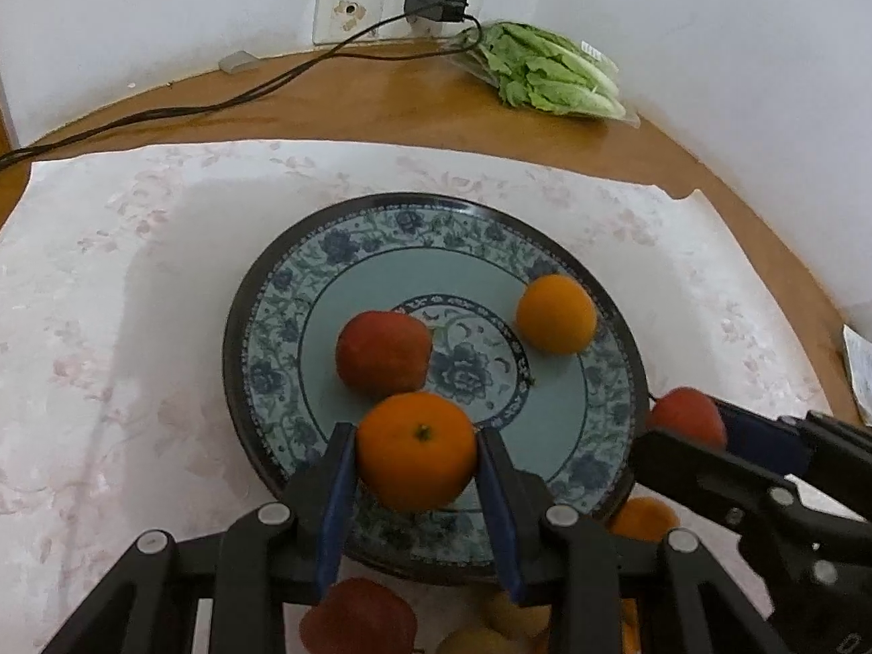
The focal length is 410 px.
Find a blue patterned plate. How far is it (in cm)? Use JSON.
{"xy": [454, 264], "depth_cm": 19.9}
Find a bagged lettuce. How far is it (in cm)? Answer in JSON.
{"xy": [536, 68], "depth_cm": 35.8}
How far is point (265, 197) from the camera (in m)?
0.208
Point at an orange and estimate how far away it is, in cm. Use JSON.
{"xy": [416, 458], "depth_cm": 10.4}
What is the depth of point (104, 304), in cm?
14.8
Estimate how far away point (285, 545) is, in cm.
7.2
